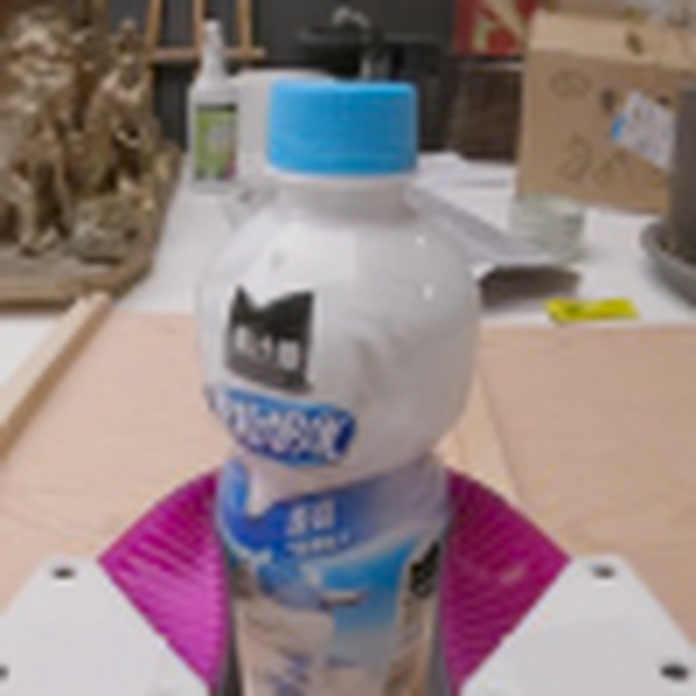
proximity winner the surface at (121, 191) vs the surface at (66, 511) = The surface at (66, 511).
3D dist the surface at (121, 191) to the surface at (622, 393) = 0.534 meters.
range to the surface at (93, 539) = 0.264 meters.
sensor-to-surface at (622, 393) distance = 0.396 meters.
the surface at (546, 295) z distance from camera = 0.540 meters.
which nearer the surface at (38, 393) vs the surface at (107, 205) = The surface at (38, 393).
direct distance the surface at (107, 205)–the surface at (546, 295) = 0.407 meters.
